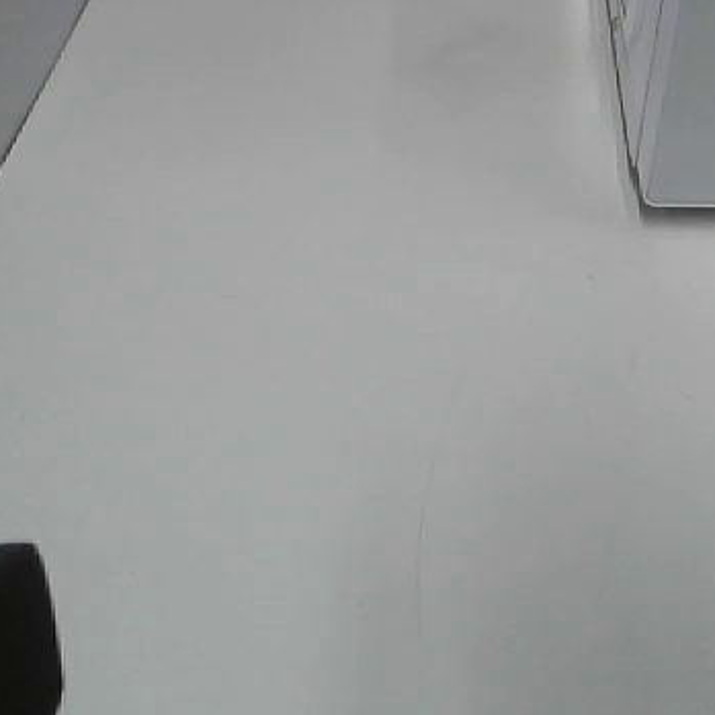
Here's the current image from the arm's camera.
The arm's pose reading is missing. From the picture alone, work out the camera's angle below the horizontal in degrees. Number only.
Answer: 49
